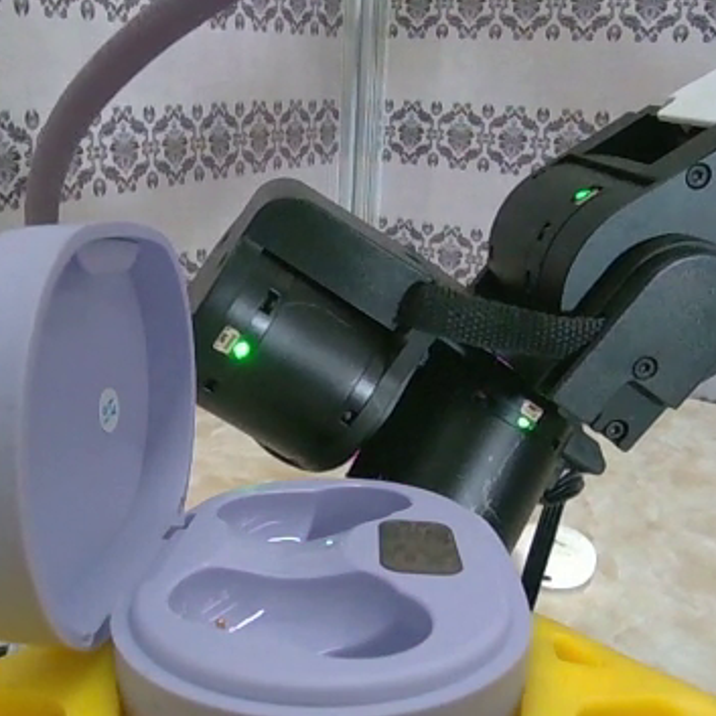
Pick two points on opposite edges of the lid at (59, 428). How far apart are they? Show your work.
Real size ≈ 3.5 cm
Edge pixels: (59, 226), (59, 641)
Apparent size = 641 - 226 = 415 px
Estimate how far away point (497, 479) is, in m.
0.230
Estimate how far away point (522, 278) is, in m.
0.232
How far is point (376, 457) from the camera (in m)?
0.238
